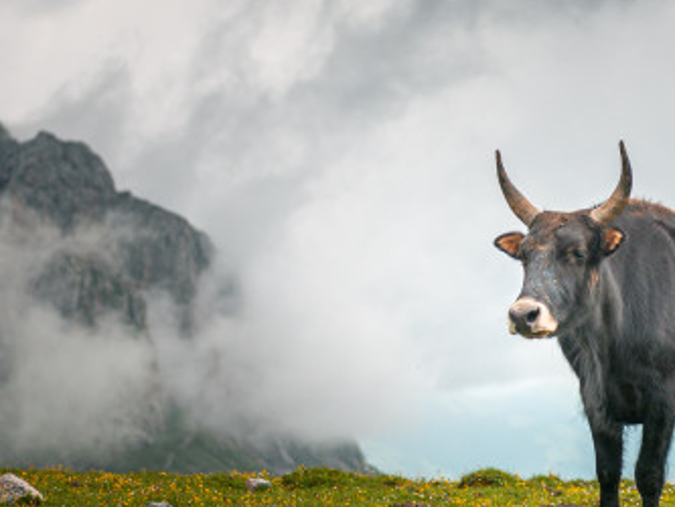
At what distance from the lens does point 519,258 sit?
17.4 metres

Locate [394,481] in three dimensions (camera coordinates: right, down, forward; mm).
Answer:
(1489, 5810, 28729)

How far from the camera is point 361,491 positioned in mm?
27144

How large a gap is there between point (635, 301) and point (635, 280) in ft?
1.18

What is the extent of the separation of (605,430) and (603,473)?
0.65 meters

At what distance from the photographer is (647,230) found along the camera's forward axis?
18574 millimetres

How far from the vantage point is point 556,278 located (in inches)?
655

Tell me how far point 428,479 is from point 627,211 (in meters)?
14.0

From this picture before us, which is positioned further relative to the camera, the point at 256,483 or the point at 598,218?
the point at 256,483

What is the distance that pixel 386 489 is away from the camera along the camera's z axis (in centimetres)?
2769

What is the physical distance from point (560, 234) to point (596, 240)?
2.10 ft

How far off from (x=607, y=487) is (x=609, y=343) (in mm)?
2235

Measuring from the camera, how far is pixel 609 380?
58.1ft

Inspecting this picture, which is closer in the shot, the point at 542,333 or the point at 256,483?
the point at 542,333

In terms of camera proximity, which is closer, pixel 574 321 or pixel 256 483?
pixel 574 321

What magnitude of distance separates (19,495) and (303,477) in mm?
7189

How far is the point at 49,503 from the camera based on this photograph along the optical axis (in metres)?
24.1

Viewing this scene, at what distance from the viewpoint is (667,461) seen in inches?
714

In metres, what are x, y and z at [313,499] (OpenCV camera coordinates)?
(-0.51, 5.50, 25.34)

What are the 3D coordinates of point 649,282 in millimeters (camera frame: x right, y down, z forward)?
(5101, 482, 17800)

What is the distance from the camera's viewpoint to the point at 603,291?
17.4 meters
